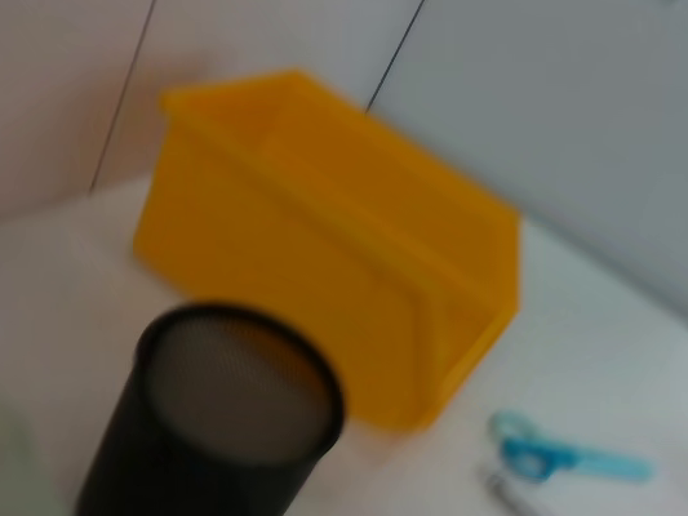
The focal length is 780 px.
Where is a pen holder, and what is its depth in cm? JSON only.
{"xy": [218, 426], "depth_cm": 29.7}
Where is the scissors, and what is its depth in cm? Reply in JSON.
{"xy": [562, 459], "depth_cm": 49.3}
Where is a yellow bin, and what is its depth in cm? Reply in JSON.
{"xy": [342, 232], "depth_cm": 39.6}
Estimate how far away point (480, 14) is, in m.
0.790
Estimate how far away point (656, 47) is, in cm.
73.0
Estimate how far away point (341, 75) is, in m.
0.754
